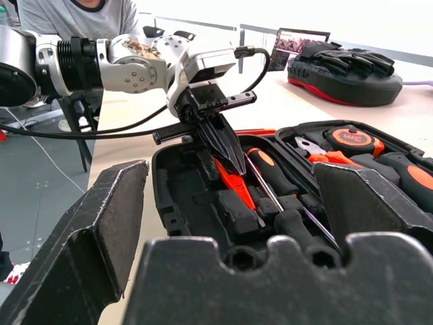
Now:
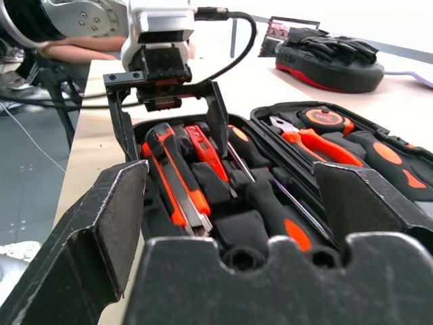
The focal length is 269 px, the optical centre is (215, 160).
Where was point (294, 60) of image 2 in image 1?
[308, 75]
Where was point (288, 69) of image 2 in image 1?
[302, 83]
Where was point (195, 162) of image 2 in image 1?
[221, 188]
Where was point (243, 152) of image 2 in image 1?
[269, 178]
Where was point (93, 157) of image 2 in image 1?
hidden
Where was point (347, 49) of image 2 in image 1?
[363, 63]
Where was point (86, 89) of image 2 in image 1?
[104, 111]
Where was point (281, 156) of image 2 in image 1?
[308, 181]
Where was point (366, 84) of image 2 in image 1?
[384, 97]
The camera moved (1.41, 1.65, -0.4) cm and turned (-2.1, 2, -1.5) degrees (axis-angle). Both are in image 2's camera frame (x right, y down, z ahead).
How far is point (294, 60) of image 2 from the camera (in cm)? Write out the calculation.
Match in image 1: (308, 75)
Lens distortion: small
Without the rotation = (308, 75) rotated by (2.1, -2, 1.5) degrees = (301, 67)
Parallax in x = 301 - 294 = 7 px, too small to triangulate
Depth ≈ 56.4 cm
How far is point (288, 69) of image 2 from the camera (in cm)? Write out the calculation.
Match in image 1: (302, 83)
Lens distortion: small
Without the rotation = (302, 83) rotated by (2.1, -2, 1.5) degrees = (295, 75)
Parallax in x = 295 - 288 = 7 px, too small to triangulate
Depth ≈ 58.5 cm
